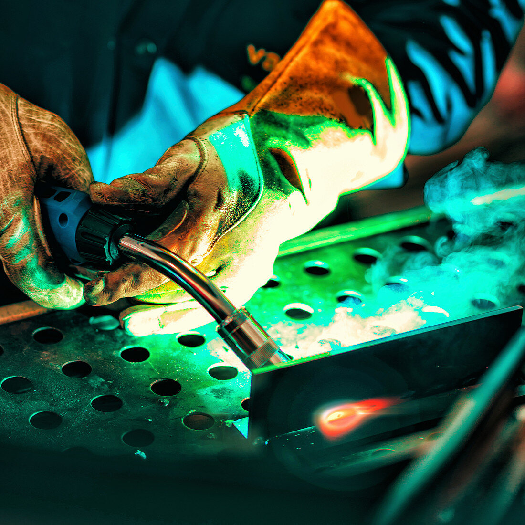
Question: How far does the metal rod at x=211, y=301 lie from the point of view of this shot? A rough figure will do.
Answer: Approximately 56 centimeters.

